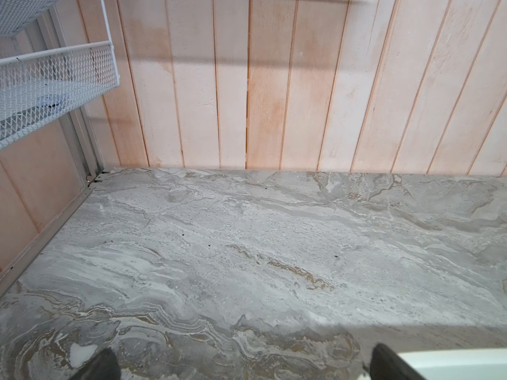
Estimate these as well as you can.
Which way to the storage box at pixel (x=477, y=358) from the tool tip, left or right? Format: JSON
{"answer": "right"}
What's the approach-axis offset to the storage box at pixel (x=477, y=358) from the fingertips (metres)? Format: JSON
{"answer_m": 0.026}
